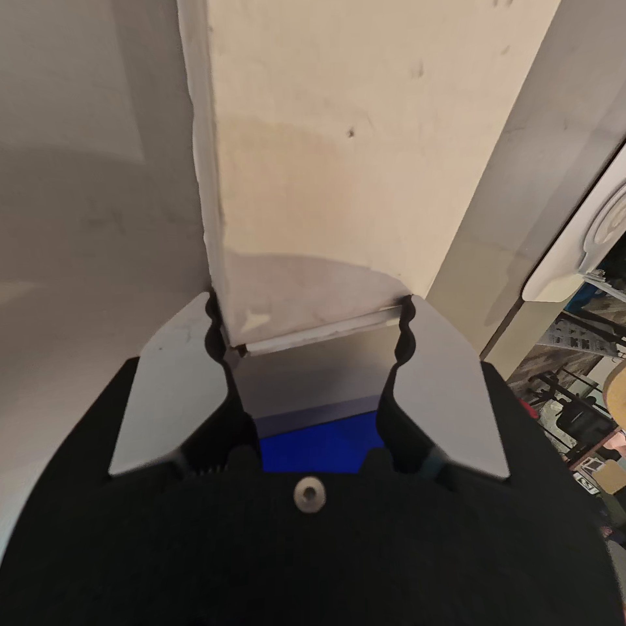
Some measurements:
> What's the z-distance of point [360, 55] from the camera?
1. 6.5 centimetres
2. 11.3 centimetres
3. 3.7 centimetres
1
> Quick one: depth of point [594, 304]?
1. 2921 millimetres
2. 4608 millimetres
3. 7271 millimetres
1
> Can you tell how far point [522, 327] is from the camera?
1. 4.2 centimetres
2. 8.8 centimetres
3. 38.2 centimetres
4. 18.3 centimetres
3
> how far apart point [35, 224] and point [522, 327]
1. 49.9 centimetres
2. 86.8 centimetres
1
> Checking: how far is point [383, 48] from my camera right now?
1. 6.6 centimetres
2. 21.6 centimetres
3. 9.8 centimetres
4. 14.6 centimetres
1
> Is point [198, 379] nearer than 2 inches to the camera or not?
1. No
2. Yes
1
